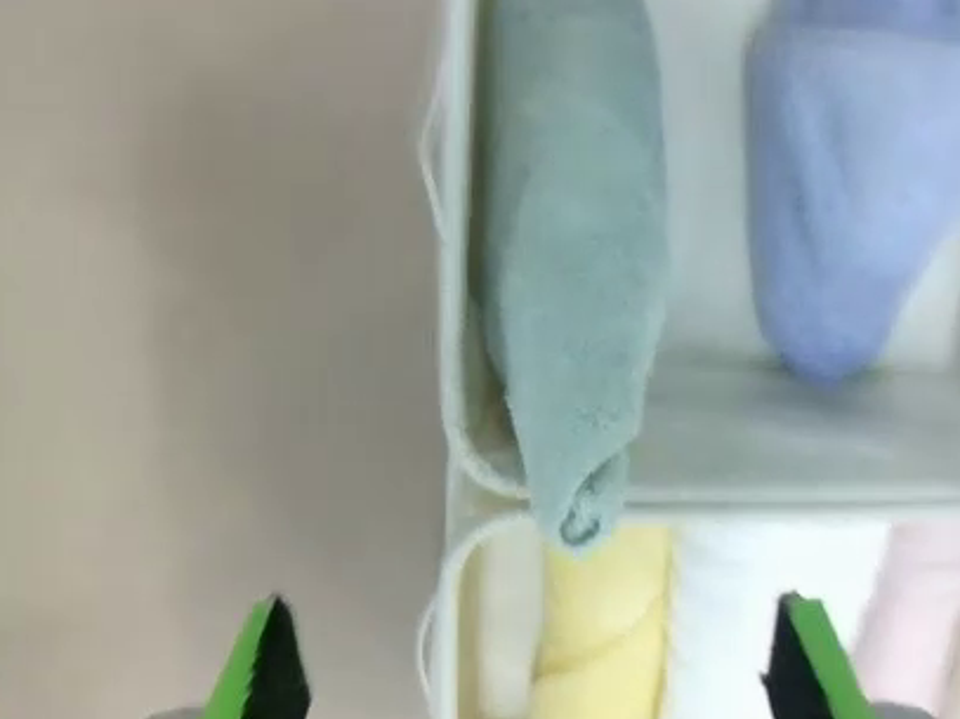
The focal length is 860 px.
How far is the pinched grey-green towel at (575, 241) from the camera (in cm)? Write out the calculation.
Real size: about 6.3 cm
Edges: (485, 244), (667, 239)
Size in the image = sqrt((667 - 485)^2 + (244 - 239)^2) = 182 px
Depth = focal length * real size / size in the image = 860 * 6.3 / 182 = 29.8 cm
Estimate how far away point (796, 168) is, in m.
0.34
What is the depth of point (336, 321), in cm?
41.3
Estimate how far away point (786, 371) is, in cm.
42.9
